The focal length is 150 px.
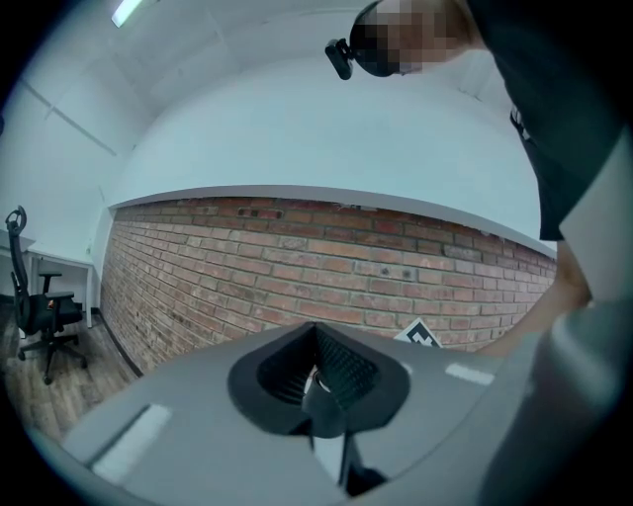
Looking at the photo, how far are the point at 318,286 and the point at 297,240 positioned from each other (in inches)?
7.51

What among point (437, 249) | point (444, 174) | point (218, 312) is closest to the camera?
point (444, 174)

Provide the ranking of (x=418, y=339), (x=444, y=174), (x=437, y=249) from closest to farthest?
(x=418, y=339)
(x=444, y=174)
(x=437, y=249)

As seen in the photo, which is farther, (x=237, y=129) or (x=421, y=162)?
(x=237, y=129)

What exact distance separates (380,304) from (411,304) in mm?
121

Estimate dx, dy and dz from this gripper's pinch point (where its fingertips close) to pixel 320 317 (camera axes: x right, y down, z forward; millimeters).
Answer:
(15, 178, 390)

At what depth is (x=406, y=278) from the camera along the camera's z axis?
0.49m

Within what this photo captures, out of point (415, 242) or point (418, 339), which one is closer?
point (418, 339)

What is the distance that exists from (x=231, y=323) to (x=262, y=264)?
0.28 metres

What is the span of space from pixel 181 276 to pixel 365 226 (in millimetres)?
902

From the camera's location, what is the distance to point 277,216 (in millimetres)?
601

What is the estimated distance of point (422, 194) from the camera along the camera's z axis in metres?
0.40

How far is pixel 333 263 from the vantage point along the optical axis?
1.751 ft

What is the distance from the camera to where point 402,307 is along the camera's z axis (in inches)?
18.46

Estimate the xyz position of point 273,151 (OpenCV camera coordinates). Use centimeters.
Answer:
(-15.8, -39.0, 50.3)

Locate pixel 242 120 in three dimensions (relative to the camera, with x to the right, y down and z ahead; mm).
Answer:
(-381, -706, 593)

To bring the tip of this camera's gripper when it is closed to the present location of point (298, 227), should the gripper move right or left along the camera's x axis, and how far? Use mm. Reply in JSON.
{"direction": "left", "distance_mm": 72}

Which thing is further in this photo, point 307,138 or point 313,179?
point 307,138

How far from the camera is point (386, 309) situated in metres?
0.47

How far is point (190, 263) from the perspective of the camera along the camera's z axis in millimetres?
616

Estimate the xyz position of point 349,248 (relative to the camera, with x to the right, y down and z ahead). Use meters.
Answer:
(0.128, -0.013, 0.537)

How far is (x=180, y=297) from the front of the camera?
586 millimetres

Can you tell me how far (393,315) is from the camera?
18.41 inches

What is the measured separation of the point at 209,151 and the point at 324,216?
679 millimetres

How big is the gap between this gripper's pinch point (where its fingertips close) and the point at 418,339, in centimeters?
15.7

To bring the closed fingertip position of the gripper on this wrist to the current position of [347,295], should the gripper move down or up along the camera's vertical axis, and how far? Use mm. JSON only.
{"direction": "down", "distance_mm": 100}

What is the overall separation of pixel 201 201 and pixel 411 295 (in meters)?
1.09
